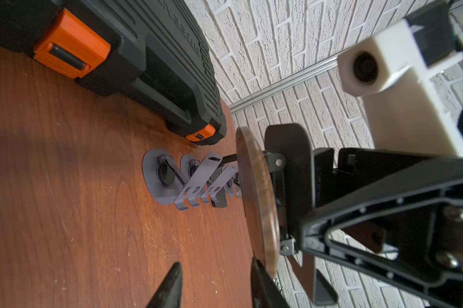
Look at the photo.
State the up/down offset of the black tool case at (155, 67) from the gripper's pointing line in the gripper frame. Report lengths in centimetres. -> Up by 8.9 centimetres
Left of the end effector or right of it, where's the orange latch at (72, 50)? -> Left
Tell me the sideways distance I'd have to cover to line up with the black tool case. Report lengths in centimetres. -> Left by 8.3 centimetres
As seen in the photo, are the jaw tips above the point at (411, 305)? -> Yes
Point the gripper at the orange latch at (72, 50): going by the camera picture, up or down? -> Up
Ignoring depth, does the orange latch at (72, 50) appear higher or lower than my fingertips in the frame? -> Higher
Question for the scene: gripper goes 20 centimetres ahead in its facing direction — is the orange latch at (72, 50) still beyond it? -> No
